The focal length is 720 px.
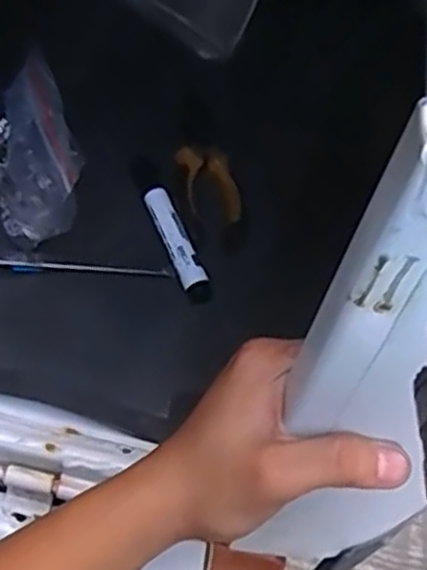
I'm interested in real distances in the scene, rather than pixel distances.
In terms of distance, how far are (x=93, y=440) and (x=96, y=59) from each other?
0.32m

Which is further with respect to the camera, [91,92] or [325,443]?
[91,92]

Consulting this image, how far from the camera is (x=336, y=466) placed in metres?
0.32

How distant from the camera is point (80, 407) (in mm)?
434

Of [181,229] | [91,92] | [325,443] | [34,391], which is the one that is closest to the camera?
[325,443]

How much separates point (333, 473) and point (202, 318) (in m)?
0.19

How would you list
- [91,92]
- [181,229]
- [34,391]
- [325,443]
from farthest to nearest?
1. [91,92]
2. [181,229]
3. [34,391]
4. [325,443]

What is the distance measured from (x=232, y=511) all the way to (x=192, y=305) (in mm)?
181

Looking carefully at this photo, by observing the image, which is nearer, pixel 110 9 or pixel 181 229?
pixel 181 229

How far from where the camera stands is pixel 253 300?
19.42 inches

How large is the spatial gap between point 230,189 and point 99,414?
20.2 centimetres

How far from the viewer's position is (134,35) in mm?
578

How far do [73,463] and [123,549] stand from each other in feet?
0.26

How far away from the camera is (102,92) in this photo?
57.8cm

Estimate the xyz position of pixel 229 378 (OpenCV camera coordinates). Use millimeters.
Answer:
(7, 45, 355)

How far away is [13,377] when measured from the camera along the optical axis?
0.44m

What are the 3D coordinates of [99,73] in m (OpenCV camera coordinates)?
(-0.093, -0.172, 0.572)

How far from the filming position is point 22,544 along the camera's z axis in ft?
1.18

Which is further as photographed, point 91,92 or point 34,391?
point 91,92

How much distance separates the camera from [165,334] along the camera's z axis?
0.47 meters

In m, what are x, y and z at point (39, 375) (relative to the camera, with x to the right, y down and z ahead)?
(-0.108, 0.055, 0.442)

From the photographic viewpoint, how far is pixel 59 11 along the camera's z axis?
1.959 feet

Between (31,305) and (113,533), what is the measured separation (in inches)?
6.61
